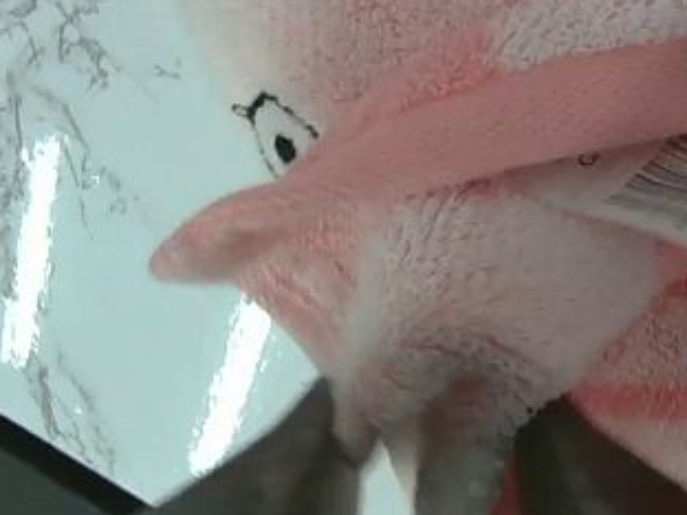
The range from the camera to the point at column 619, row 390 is 0.146m.
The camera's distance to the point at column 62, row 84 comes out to 0.202m.
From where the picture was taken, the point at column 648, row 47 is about 0.105m away.
